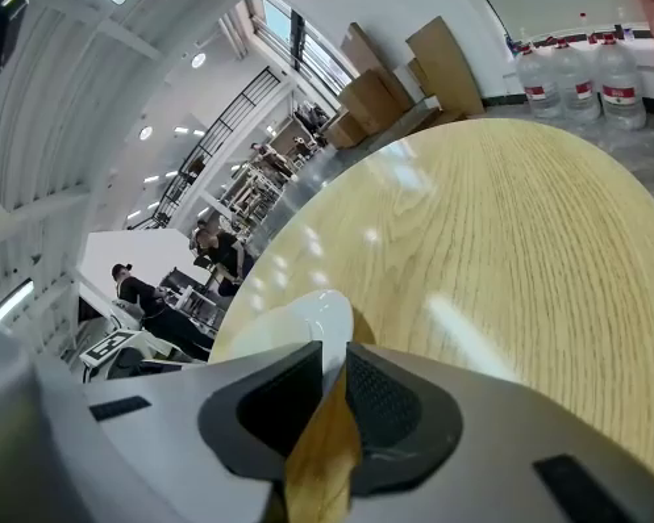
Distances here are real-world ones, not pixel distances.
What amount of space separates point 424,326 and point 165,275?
513.2 centimetres

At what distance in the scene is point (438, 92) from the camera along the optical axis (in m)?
1.53

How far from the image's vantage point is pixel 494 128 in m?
0.15

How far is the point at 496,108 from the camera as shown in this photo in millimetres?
1153

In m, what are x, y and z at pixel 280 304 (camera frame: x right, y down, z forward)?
(-0.059, 0.055, 0.251)

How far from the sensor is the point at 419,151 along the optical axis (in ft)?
0.79

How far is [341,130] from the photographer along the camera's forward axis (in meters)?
2.50

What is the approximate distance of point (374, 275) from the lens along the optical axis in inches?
6.53

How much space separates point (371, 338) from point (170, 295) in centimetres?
341.5

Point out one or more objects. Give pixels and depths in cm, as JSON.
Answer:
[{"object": "table", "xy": [505, 234], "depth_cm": 9.8}]

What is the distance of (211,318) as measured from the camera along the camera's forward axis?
2.72m

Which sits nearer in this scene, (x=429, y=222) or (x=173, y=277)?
(x=429, y=222)

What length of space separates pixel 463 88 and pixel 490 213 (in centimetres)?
227.1

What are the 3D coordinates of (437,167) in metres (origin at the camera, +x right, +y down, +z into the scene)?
(0.122, -0.104, 0.189)

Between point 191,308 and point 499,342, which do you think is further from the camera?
point 191,308

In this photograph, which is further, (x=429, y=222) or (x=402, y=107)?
(x=402, y=107)

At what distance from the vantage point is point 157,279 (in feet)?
11.61

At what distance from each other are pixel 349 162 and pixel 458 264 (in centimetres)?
247.8
